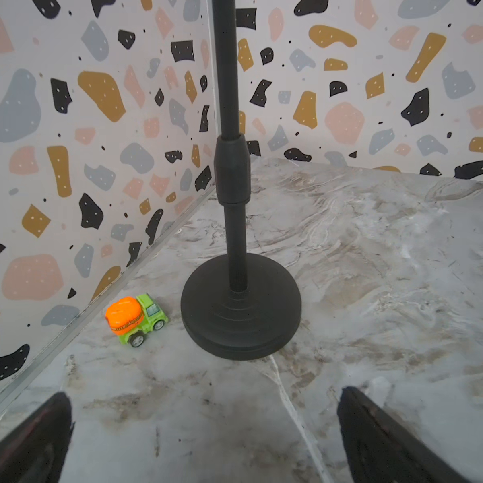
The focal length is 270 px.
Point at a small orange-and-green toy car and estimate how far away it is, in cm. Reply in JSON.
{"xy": [135, 316], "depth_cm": 23.4}
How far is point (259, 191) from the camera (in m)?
0.421
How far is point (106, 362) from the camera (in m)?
0.241
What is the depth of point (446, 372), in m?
0.200
